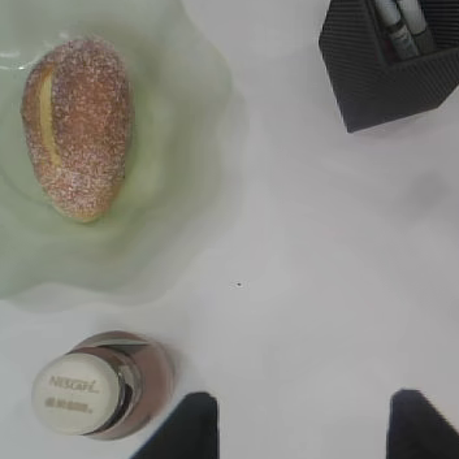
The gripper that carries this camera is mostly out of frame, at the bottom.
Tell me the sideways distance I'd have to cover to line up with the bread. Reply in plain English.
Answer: To line the gripper up with the bread, it needs to move 128 mm left.
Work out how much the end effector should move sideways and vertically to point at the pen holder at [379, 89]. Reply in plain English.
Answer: Relative to where the gripper currently aims, the pen holder lies 47 mm right and 36 mm up.
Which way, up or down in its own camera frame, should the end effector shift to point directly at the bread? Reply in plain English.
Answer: In the wrist camera frame, the gripper points at the bread by going up.
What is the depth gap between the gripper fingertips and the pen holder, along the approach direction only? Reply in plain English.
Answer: For the fingertips to be even with the pen holder, the arm must advance 290 mm.
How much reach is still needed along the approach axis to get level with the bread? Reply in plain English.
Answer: The forward offset of the bread from the gripper's fingertips along the approach axis is 275 mm.
